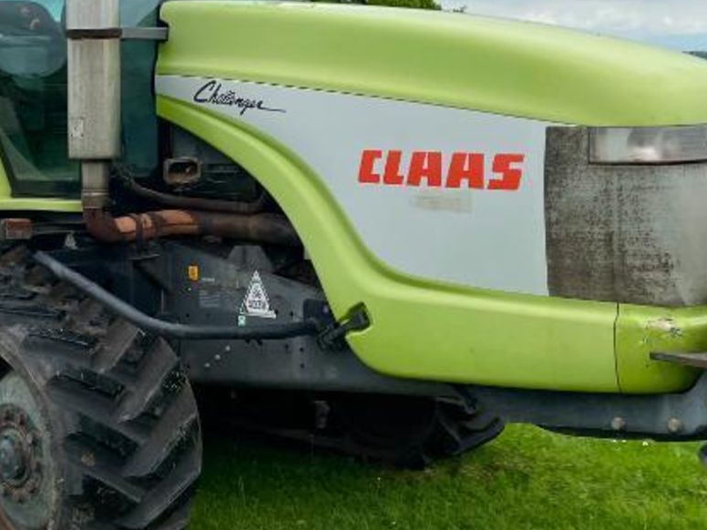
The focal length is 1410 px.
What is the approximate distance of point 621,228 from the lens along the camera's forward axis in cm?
464

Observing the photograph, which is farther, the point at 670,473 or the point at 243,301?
the point at 670,473

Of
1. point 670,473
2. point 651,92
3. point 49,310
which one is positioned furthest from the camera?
point 670,473

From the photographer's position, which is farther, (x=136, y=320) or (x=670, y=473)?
(x=670, y=473)

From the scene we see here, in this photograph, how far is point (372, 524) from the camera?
20.7 ft

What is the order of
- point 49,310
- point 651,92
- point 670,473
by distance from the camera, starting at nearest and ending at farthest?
point 651,92
point 49,310
point 670,473

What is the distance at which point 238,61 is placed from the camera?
5.41m

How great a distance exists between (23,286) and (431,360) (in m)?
1.75

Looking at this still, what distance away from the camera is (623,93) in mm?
4626

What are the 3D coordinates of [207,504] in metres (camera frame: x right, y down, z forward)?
(-0.67, 1.08, 6.51)

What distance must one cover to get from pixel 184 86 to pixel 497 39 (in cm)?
136

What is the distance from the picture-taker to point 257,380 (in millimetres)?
5601

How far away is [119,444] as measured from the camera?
5.15 meters

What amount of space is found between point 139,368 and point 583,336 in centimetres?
173

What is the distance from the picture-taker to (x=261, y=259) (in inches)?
218

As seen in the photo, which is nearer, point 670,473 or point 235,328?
point 235,328

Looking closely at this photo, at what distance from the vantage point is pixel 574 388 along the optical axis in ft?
15.6

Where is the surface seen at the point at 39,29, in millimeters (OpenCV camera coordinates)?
(-1298, -971, 5699)

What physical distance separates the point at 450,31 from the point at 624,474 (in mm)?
3058

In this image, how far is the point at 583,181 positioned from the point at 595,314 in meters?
0.43

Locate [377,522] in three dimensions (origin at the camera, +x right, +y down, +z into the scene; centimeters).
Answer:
(9, 111, 634)

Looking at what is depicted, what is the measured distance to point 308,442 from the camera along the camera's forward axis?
726 cm

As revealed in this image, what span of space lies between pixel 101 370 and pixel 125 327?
0.25m
